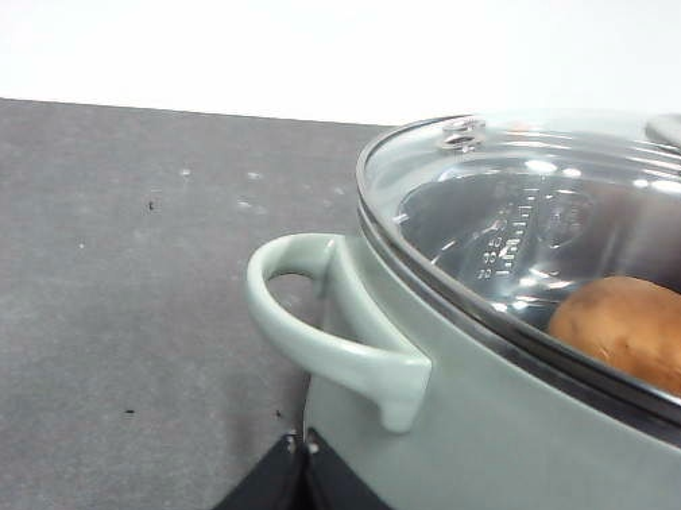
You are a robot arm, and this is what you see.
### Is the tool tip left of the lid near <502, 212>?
yes

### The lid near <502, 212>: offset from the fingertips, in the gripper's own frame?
0.093 m to the right, 0.021 m up, 0.169 m forward

